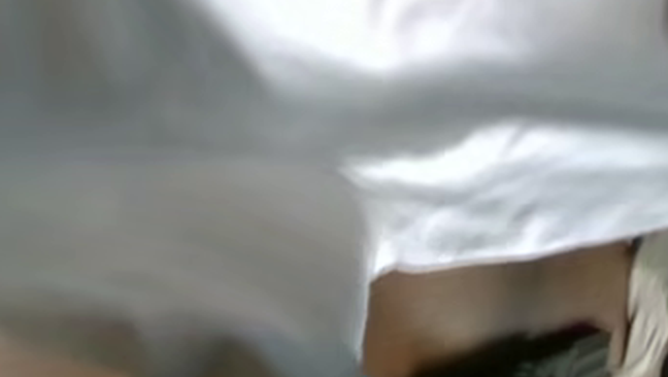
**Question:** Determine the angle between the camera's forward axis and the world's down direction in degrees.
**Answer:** 45

